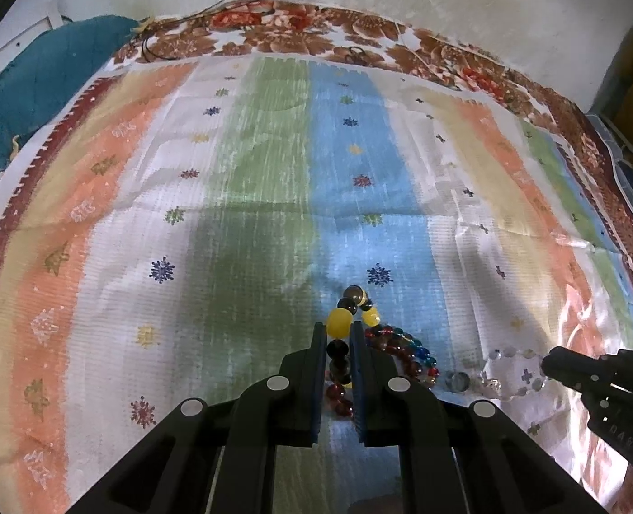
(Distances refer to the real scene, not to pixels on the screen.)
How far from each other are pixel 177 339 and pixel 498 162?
50.1cm

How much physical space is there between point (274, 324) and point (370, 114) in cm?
33.0

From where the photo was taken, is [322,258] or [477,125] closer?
[322,258]

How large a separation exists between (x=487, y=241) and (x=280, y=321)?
0.782ft

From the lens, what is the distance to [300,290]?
0.22 meters

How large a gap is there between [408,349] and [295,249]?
126 mm

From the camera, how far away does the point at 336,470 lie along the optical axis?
15.1 centimetres

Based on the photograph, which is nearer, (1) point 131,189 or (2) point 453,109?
(1) point 131,189

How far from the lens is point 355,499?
0.14 metres

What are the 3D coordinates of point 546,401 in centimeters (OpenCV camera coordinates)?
(23.1, 14.8, 18.0)

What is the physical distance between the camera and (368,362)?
0.287ft

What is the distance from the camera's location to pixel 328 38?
1.710 ft

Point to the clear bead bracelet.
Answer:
(513,372)

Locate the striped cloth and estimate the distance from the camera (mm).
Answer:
[250,191], 266 mm

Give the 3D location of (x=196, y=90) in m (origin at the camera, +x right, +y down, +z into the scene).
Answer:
(-0.192, -0.262, 0.351)

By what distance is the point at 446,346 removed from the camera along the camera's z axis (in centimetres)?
21.0

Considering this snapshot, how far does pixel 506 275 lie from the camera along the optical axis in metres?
0.25

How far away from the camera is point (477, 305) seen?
0.759 feet

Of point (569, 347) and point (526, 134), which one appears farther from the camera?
point (526, 134)
